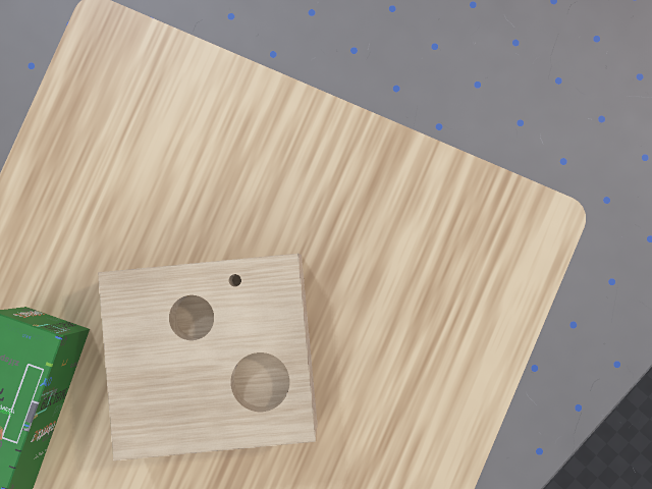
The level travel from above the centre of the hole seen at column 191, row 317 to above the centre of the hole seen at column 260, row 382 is 57 millimetres.
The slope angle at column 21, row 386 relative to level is 0°.
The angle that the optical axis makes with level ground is 88°.
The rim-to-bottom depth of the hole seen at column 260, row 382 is 15 millimetres.
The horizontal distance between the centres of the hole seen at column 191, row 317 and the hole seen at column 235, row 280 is 35 millimetres.
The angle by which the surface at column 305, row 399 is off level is 0°.
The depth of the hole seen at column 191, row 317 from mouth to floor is 19 millimetres.
